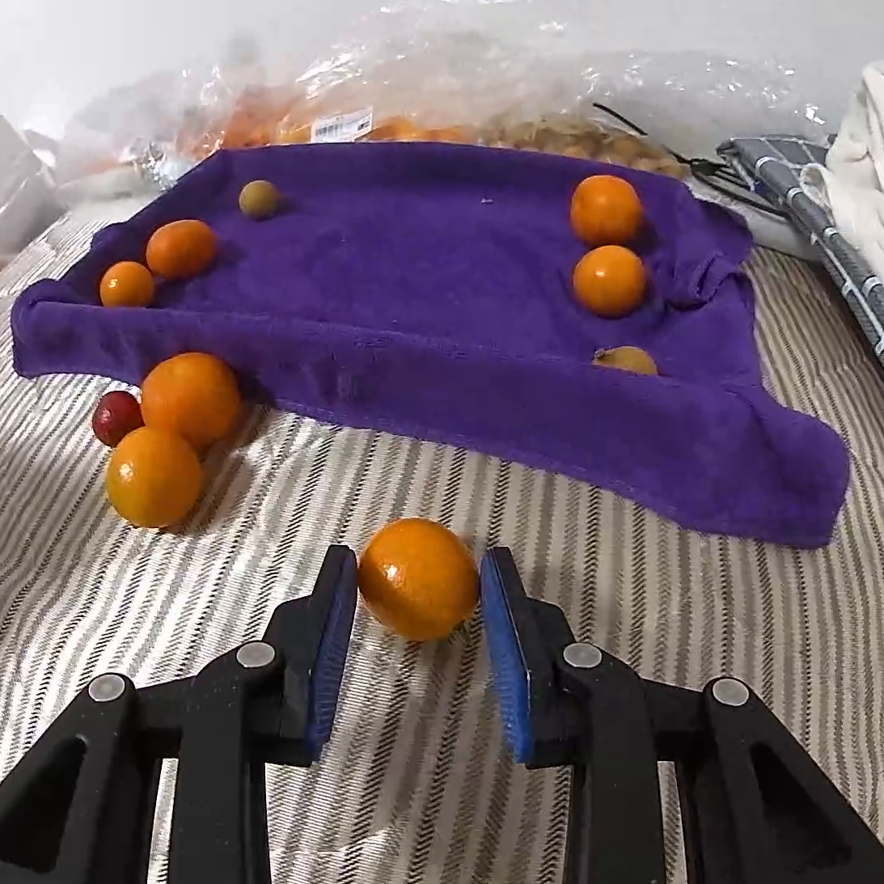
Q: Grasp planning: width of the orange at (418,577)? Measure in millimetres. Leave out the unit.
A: 29
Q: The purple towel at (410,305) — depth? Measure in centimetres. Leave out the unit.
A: 22.1
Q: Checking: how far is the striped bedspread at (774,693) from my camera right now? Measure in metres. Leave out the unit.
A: 0.106
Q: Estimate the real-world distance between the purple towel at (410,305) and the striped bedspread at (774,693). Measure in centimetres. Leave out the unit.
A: 21.0
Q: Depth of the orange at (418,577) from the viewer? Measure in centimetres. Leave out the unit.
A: 11.4
